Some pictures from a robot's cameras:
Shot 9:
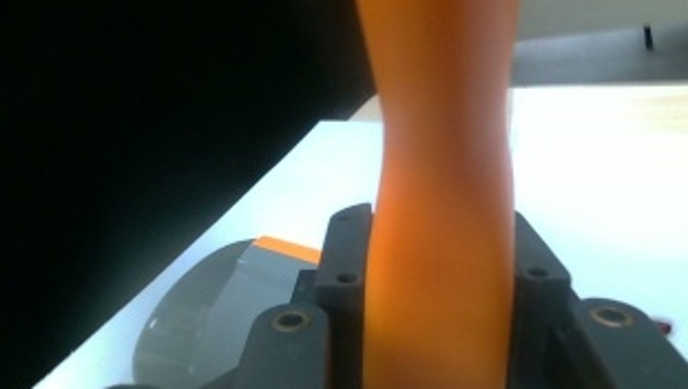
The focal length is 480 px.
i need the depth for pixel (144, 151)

Looks like 29.4 in.

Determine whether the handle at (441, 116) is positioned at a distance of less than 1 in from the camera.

No.

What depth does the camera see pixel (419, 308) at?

Approximately 2.8 in.

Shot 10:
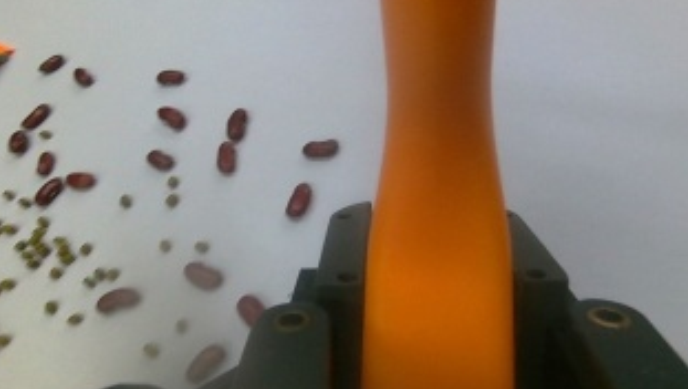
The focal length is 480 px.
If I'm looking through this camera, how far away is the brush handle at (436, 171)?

Estimated at 3.2 in.

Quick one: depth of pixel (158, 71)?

About 10.6 in.

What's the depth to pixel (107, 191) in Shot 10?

Pixel (107, 191) in Shot 10 sits about 9.1 in away.

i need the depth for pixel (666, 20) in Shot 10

It's 8.3 in away.

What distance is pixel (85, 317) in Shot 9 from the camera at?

28.5 in from the camera.

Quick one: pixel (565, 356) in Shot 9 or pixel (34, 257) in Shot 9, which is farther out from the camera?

It would be pixel (34, 257) in Shot 9.

